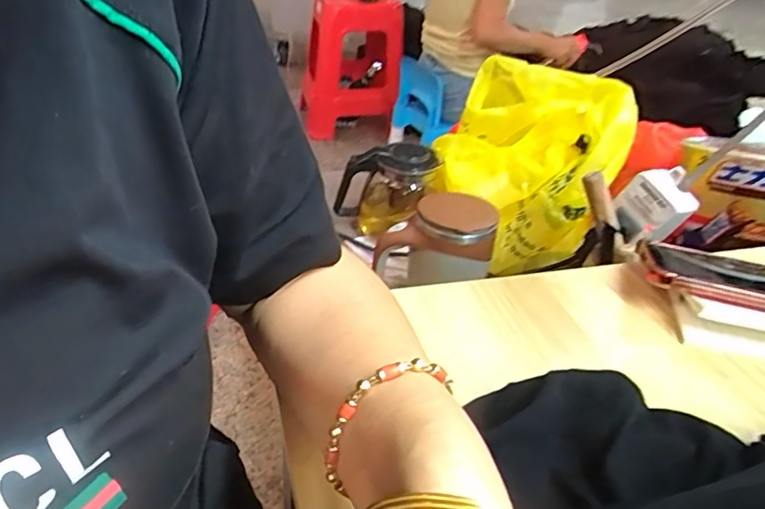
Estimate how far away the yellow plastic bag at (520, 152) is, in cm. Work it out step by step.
Edge pixels: (594, 75), (490, 274)
Actual size ≈ 28.9 cm
Size in pixels = √((594 − 490)² + (274 − 75)²) = 225 px
Focal length ≈ 530 px
Depth = focal length × actual size / size in pixels = 530 × 28.9 / 225 = 68.1 cm
